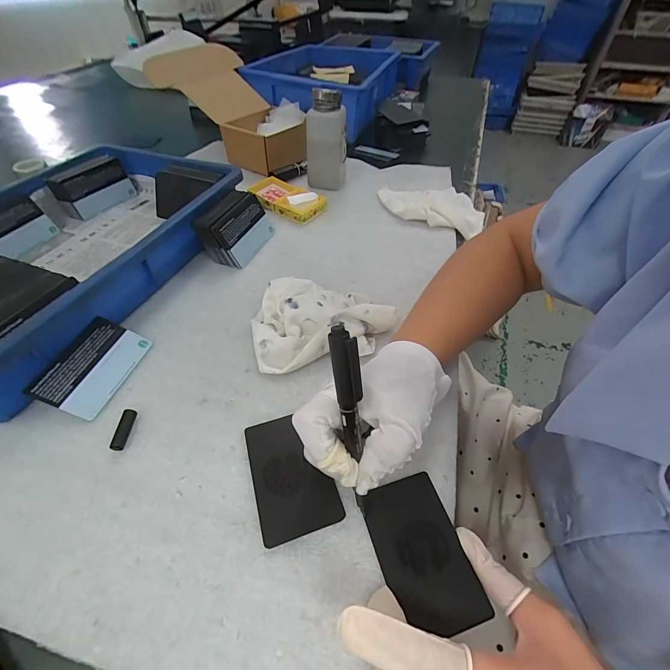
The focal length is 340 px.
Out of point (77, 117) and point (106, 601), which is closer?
point (106, 601)

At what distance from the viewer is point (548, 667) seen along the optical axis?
156 mm

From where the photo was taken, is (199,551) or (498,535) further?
(498,535)

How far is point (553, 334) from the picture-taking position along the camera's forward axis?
1.334 m

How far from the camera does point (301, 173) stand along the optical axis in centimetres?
55.0

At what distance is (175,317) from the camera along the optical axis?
0.346 meters

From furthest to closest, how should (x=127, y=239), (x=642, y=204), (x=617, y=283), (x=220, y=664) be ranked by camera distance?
(x=127, y=239) > (x=617, y=283) > (x=642, y=204) > (x=220, y=664)

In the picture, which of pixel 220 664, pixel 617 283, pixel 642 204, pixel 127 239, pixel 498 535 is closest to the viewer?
pixel 220 664

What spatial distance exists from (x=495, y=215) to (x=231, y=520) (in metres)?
1.299

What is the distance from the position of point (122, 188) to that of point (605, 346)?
581 millimetres

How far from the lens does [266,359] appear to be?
0.984ft

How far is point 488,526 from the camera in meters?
0.348

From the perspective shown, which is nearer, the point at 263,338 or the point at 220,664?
the point at 220,664

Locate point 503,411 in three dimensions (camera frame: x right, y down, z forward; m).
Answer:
(0.214, 0.098, 0.430)

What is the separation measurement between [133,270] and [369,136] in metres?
0.527

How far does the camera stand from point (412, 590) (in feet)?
0.660

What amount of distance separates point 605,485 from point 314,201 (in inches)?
16.91

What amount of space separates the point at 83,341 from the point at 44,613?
0.633 feet

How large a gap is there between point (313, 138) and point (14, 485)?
1.627 feet

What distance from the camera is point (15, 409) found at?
270mm

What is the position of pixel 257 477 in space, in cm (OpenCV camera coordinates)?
(-5.6, 10.3, 24.3)

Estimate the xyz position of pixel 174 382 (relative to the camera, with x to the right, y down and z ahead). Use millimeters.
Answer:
(-142, 42, 298)

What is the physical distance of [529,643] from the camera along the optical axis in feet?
0.547
